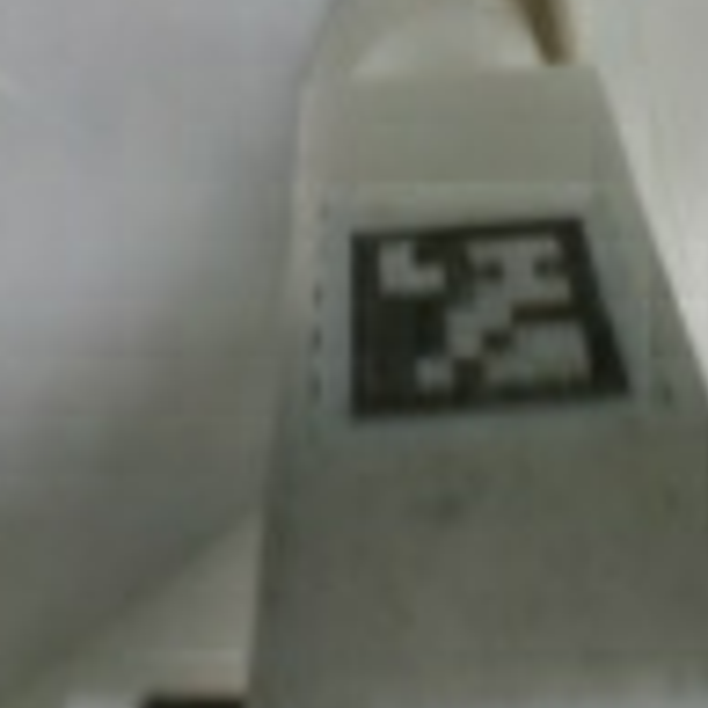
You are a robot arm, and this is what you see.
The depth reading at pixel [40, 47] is 6 inches.
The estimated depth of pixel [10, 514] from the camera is 6 inches.
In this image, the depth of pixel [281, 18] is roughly 6 inches.
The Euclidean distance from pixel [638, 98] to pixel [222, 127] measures 2 inches.
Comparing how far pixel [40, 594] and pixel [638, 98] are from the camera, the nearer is pixel [638, 98].
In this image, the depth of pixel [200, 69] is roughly 6 inches.
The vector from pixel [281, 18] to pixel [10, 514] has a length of 2 inches.
